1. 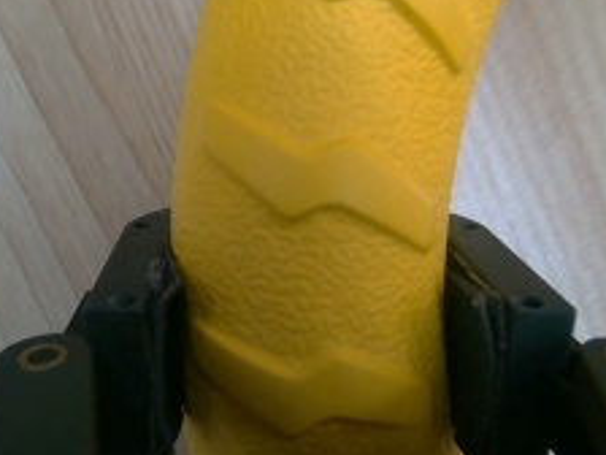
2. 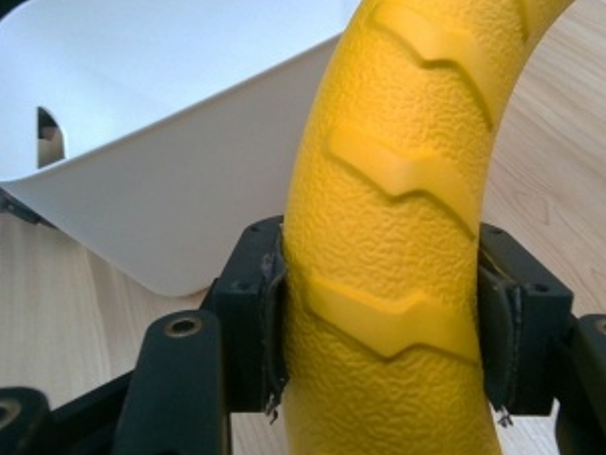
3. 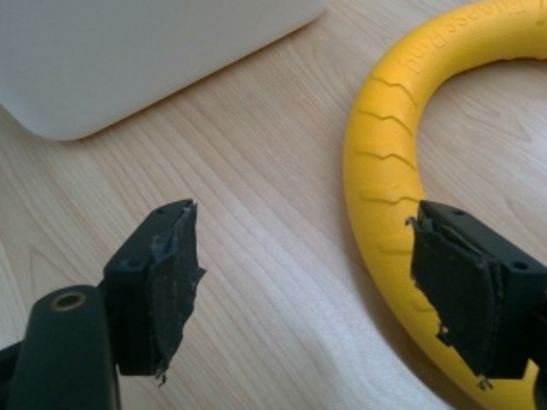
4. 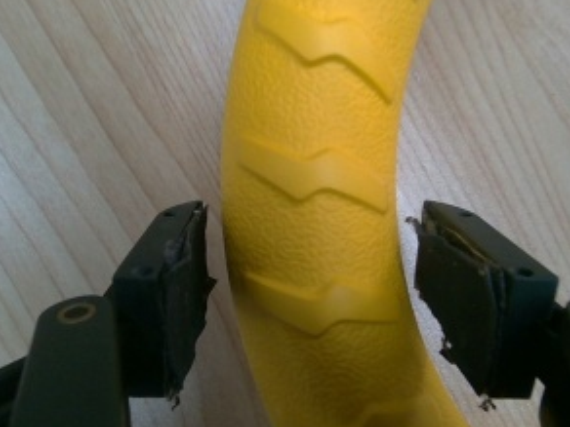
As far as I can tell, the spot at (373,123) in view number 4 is 8 cm from the camera.
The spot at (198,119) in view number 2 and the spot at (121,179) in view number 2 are 5 cm apart.
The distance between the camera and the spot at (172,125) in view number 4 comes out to 12 cm.
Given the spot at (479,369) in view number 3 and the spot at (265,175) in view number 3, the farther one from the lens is the spot at (265,175) in view number 3.
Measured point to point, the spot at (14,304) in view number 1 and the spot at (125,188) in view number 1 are 3 cm apart.
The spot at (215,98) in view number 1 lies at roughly 6 cm from the camera.
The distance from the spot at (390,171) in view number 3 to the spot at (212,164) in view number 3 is 11 cm.
